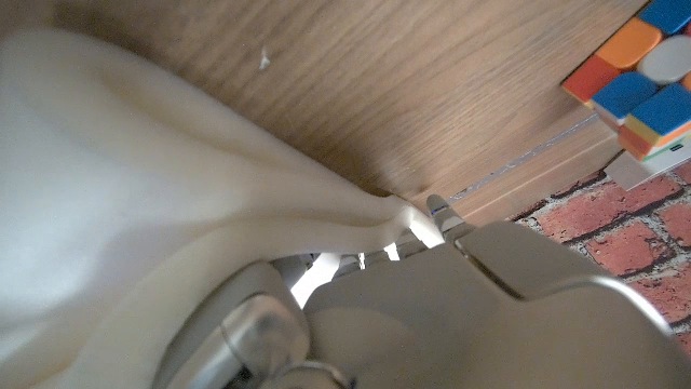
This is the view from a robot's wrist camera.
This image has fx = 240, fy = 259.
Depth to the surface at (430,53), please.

3 inches

